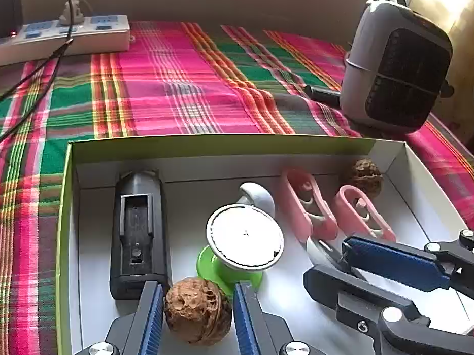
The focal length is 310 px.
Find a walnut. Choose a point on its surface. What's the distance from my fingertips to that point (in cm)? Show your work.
Where the fingertips would meet: pixel (196, 292), depth ≈ 13.1 cm
Walnut: pixel (196, 309), depth ≈ 11.1 cm
Ahead = object depth − fingertip depth = 11.1 − 13.1 = -2.0 cm
Right of the fingertips ≈ 0.0 cm
Down from the fingertips ≈ 0.1 cm
Straight-line distance = √(ahead² + right² + down²) = √((-2.0)² + 0.0² + 0.1²) = 2.0 cm
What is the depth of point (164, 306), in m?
0.119
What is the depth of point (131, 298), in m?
0.131
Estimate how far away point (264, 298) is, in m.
0.147
